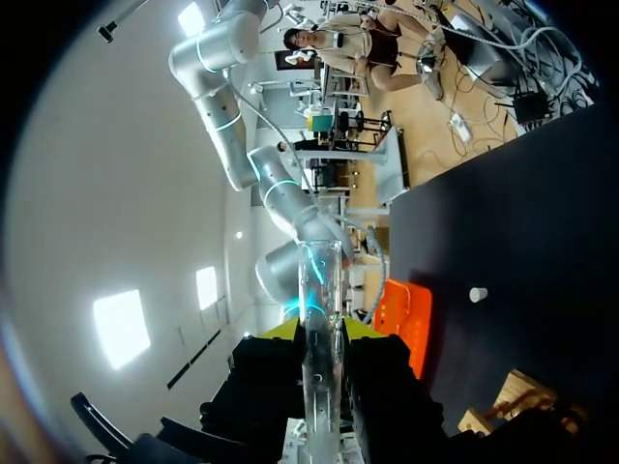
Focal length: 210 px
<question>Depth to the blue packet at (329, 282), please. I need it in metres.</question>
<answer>not found</answer>
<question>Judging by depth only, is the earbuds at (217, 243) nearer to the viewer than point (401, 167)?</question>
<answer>earbuds not found</answer>
